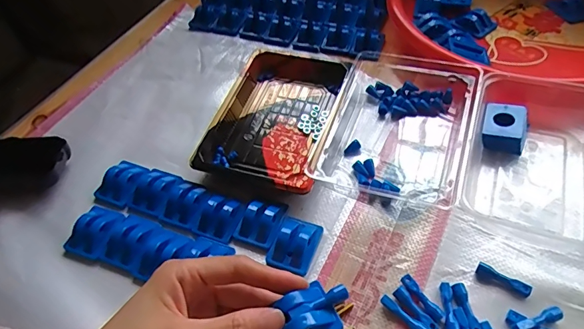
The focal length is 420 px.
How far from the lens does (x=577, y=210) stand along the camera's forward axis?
33.8cm

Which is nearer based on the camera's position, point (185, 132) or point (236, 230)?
point (236, 230)

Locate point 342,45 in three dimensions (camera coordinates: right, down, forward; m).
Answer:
(0.060, -0.140, 0.496)

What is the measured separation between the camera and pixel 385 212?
0.352 m

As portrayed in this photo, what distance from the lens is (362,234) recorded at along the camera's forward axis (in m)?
0.341

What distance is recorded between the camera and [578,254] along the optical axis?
0.315m

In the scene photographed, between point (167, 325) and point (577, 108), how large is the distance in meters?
0.378

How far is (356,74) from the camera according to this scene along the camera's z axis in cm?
43.1

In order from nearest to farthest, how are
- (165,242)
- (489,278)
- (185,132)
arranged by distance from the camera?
(489,278)
(165,242)
(185,132)

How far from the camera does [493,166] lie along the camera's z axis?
0.374 meters

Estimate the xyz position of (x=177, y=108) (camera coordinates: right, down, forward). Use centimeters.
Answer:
(-12.3, -6.0, 45.2)

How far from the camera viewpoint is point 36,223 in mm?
371

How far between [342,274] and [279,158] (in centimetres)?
12.6

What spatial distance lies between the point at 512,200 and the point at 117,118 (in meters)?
0.388

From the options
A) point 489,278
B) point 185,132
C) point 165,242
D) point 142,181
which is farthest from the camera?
point 185,132

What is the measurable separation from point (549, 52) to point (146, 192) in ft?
1.455

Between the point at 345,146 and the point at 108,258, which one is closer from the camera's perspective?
the point at 108,258

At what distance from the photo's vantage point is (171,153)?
40.9cm

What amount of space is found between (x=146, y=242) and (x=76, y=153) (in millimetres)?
145

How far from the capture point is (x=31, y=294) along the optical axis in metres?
0.335

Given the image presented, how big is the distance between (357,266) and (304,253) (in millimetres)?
42

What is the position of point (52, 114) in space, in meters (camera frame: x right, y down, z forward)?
(-0.263, -0.054, 0.461)

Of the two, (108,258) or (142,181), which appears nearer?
(108,258)
